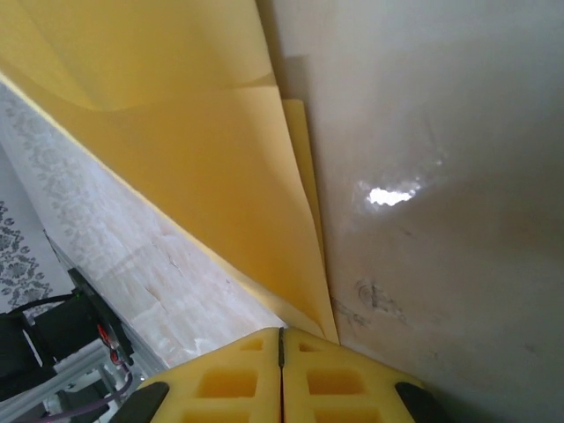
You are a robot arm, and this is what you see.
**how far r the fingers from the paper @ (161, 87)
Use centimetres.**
7.0 cm in a straight line.

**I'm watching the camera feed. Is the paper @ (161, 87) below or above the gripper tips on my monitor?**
The paper @ (161, 87) appears above the gripper tips in the photo.

